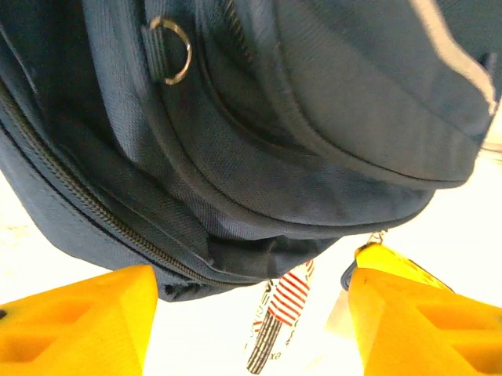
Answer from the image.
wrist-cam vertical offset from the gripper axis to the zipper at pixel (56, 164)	up: 3.5 cm
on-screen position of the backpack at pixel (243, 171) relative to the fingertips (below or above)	above
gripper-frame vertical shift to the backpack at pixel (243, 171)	up: 2.3 cm
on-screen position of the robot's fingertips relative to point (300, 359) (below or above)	above
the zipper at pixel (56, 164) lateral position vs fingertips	left: 5.7 cm
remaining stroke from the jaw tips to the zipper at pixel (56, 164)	1.0 cm
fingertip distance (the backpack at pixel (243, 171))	3.8 cm
